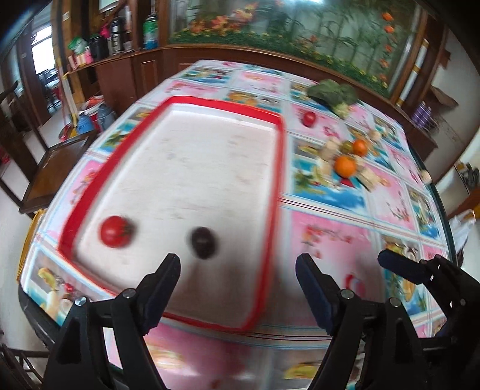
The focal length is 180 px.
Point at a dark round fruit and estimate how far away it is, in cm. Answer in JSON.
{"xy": [204, 242], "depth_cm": 14.3}
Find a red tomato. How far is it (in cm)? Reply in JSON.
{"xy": [115, 232], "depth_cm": 13.4}
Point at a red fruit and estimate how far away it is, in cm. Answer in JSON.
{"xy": [309, 118], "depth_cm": 29.3}
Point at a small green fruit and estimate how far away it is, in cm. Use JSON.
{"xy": [347, 146], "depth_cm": 26.5}
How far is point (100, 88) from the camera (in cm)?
97.0
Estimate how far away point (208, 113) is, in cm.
28.1
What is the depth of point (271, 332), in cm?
13.0
